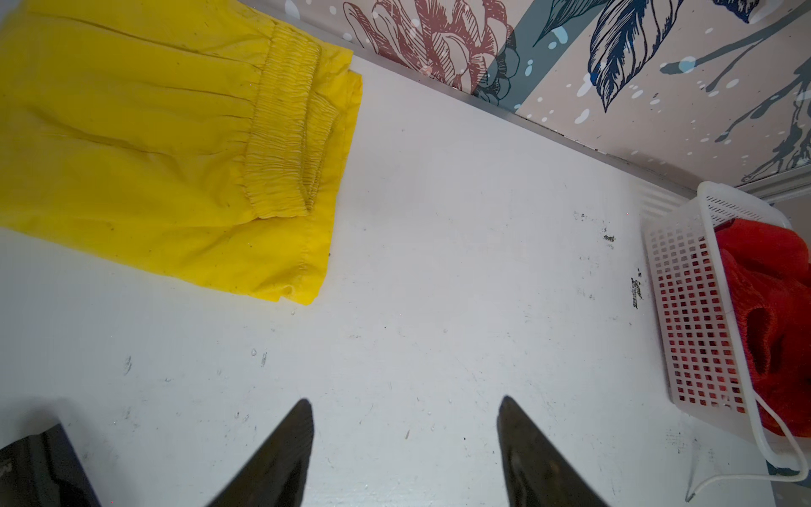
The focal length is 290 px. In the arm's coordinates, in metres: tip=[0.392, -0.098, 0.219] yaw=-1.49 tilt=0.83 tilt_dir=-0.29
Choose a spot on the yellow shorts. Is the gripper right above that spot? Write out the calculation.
Yellow shorts: at (178, 111)
Going straight down, the gripper lands at: (322, 365)
Error right in the picture ~ -0.143 m
Error up in the picture ~ 0.203 m
Picture right, in the arm's axes = (cos(yaw), sin(yaw)) = (cos(-1.49), sin(-1.49)) = (0.081, -0.997)
Picture up, in the arm's axes = (-sin(yaw), cos(yaw)) = (0.997, 0.081)
Move = error right * picture right + error up * picture up = -0.143 * (0.081, -0.997) + 0.203 * (0.997, 0.081) = (0.191, 0.159) m
Target = tip + move = (0.392, -0.098) + (0.191, 0.159) = (0.583, 0.061) m
Distance to move = sqrt(0.191**2 + 0.159**2) = 0.249 m
Lined up (within 0.02 m)? 0.249 >= 0.02, so no
